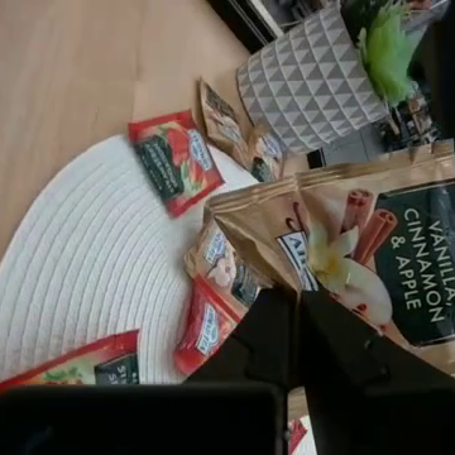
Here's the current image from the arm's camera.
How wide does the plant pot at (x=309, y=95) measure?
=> 0.121m
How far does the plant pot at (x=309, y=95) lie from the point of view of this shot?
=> 0.408m
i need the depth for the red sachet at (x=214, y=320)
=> 0.250m
